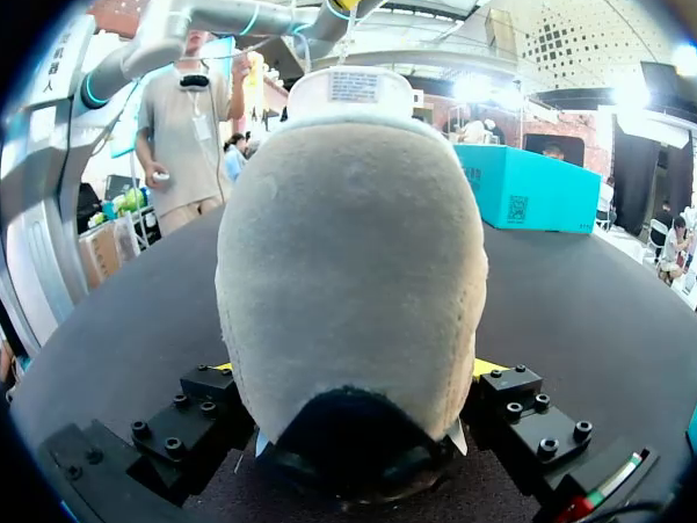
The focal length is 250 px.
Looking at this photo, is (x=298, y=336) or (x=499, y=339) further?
(x=499, y=339)

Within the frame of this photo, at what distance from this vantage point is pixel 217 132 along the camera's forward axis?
2.804 ft

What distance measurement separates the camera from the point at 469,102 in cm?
392.8

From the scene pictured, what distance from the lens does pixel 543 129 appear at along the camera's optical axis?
139.44 inches

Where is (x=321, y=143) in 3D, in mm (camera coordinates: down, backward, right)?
(-26, -50, -6)

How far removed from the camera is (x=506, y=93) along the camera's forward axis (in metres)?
3.54

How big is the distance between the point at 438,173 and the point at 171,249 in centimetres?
43.1

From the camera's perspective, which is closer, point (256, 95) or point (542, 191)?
point (542, 191)

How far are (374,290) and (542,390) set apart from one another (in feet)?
0.44

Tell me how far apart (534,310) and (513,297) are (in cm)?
2.4

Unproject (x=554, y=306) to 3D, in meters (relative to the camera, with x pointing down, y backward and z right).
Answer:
(0.040, -0.160, 0.187)

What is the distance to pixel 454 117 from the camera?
4.11m

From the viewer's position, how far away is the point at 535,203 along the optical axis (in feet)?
1.06

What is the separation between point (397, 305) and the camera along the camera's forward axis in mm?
51

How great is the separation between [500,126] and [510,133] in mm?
280

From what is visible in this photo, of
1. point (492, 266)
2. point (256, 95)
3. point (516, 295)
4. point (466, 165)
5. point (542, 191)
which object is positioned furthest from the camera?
point (256, 95)

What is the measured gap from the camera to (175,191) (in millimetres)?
767

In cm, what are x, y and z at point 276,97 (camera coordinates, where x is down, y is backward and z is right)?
(-329.8, -397.9, -149.6)

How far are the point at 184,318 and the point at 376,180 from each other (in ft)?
0.68

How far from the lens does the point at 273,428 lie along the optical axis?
55mm

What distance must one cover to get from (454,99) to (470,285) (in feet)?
18.66

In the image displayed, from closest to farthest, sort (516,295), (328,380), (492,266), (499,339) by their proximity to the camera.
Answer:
(328,380) → (499,339) → (516,295) → (492,266)

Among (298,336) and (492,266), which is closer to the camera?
(298,336)
